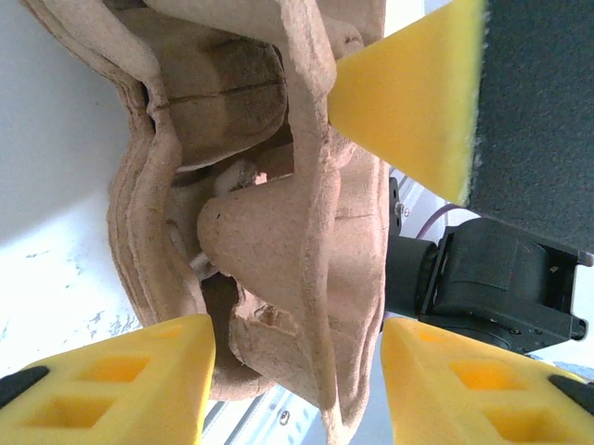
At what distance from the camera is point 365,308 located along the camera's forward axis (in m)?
0.156

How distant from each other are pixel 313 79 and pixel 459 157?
0.030 metres

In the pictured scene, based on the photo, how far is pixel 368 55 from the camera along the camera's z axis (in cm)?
6.9

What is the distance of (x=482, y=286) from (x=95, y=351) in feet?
0.702

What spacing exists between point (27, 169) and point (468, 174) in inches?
4.88

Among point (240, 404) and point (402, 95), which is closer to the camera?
point (402, 95)

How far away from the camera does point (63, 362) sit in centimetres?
6.7

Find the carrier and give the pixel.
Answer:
[269, 232]

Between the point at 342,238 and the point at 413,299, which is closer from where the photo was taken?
the point at 342,238

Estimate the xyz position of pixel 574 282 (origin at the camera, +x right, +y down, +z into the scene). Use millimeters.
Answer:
(164, 36, 212)

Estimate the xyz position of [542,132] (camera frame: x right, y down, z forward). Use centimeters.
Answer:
(3.8, -1.4, 5.6)

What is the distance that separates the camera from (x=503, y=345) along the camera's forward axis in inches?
8.52

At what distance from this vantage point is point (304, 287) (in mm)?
81

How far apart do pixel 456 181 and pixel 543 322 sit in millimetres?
188

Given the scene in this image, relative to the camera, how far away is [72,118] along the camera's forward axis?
121 mm

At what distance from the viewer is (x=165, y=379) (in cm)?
6.4

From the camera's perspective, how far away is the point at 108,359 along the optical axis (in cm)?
7.0

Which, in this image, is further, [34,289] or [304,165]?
[34,289]
